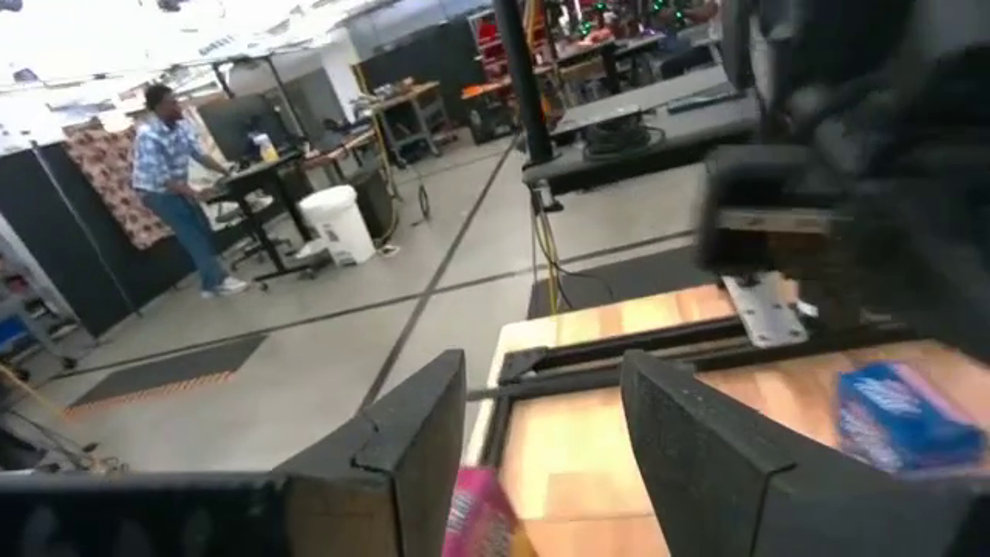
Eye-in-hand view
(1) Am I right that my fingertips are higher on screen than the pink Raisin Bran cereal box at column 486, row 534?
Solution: yes
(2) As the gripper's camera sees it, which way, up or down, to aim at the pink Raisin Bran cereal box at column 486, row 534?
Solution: down
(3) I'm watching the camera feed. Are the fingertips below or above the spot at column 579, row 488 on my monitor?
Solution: above
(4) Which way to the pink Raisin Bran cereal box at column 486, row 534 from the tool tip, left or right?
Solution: left
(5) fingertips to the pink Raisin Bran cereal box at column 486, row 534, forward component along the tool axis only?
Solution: 4.8 inches
